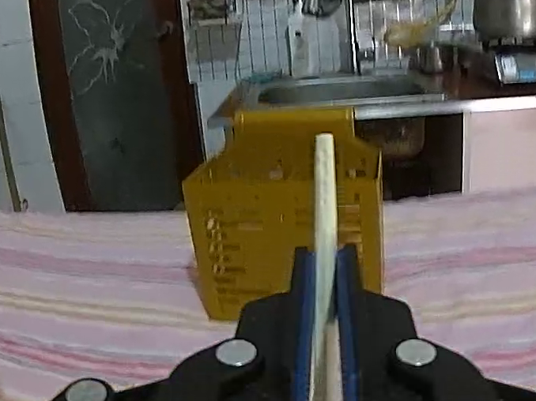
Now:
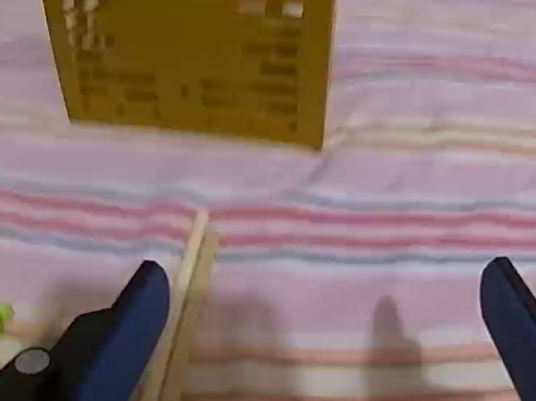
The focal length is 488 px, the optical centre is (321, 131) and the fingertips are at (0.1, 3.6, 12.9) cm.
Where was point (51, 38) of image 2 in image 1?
[197, 268]
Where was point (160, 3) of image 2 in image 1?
[272, 249]
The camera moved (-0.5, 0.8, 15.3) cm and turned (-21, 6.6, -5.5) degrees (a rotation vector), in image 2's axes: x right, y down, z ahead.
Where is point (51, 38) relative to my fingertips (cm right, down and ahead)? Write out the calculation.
In image 1: (197, 268)
Lens distortion: too large to triangulate
Depth by eye ≈ 22.9 cm
Right of the camera ≈ -14.4 cm
Down from the camera ≈ -5.0 cm
Offset = (right, down, depth) - fingertips = (-14.4, -5.0, 22.9) - (0.1, 3.6, 12.9) = (-14.5, -8.6, 10.0) cm
If I closed now, would that point be between the fingertips? no
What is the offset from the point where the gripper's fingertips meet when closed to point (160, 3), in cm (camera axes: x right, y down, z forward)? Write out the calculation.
In image 1: (272, 249)
Lens distortion: too large to triangulate
Depth by eye ≈ 21.4 cm
Right of the camera ≈ -7.5 cm
Down from the camera ≈ -6.0 cm
Offset = (right, down, depth) - fingertips = (-7.5, -6.0, 21.4) - (0.1, 3.6, 12.9) = (-7.6, -9.6, 8.5) cm
If I closed now, would that point be between the fingertips? no
